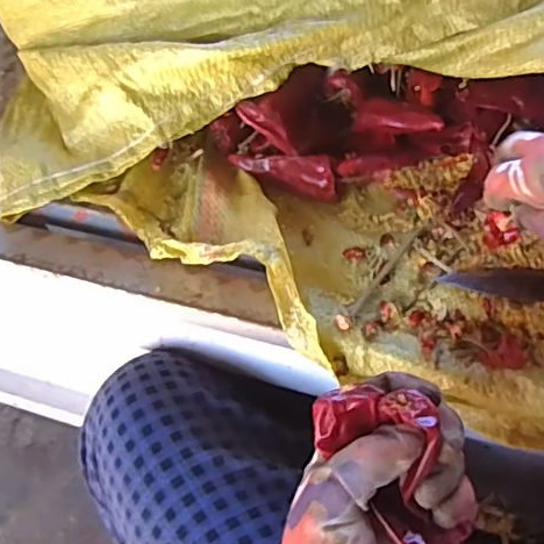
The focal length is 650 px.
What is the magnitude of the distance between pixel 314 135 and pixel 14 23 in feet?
0.954

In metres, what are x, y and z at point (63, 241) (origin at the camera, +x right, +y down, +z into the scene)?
(-0.164, -0.027, 0.532)

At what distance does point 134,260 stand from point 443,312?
23.6 cm

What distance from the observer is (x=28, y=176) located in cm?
51.3

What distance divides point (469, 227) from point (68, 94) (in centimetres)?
32.6

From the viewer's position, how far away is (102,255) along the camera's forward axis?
1.697ft

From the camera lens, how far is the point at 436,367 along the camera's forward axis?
0.410m

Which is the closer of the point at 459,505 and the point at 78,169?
the point at 459,505

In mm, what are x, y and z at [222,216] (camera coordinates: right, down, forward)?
(-33, -41, 462)

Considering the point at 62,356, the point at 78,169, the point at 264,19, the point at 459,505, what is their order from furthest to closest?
the point at 62,356
the point at 78,169
the point at 264,19
the point at 459,505

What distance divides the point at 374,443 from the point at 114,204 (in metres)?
0.280

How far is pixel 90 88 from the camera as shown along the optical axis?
0.494 meters

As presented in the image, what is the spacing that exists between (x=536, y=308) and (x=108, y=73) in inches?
13.35

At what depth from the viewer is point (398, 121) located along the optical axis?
465 mm

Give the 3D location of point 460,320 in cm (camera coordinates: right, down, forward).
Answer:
(12.6, 3.0, 42.5)

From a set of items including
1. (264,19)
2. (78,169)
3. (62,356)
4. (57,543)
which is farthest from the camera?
(57,543)

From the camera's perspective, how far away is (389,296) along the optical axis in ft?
1.449

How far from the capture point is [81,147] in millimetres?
519

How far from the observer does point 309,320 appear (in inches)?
16.91

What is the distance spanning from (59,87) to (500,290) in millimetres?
369

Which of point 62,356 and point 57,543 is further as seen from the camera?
point 57,543

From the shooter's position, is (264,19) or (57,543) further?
(57,543)

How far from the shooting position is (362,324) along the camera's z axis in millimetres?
430
